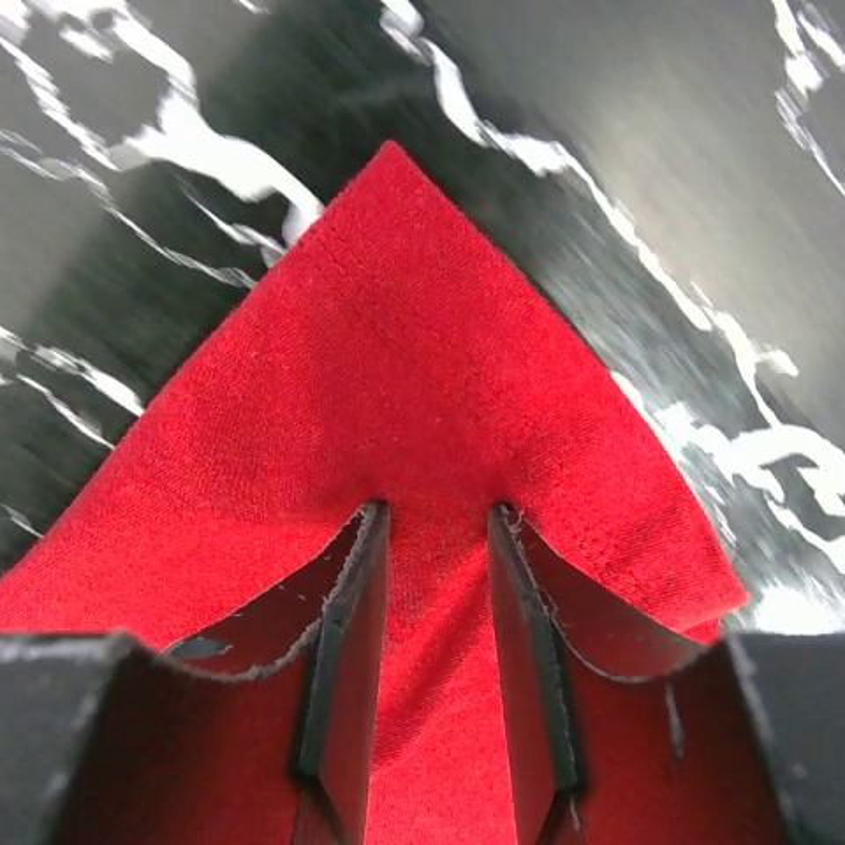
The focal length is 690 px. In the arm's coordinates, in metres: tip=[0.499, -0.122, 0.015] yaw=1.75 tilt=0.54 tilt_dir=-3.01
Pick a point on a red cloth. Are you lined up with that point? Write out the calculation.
Red cloth: at (395, 368)
Going straight down, the gripper lands at: (435, 516)
Offset right in the picture ~ -0.007 m
Offset up in the picture ~ 0.034 m
Picture right, in the arm's axes = (cos(yaw), sin(yaw)) = (cos(1.75), sin(1.75)) = (-0.178, 0.984)
Picture up, in the arm's axes = (-sin(yaw), cos(yaw)) = (-0.984, -0.178)
Move = offset right * picture right + offset up * picture up = -0.007 * (-0.178, 0.984) + 0.034 * (-0.984, -0.178) = (-0.032, -0.013) m
Goal = tip + move = (0.499, -0.122) + (-0.032, -0.013) = (0.467, -0.135) m
Length of the move = sqrt((-0.032)**2 + (-0.013)**2) = 0.035 m
Lined up (within 0.02 m)? 0.035 >= 0.02, so no
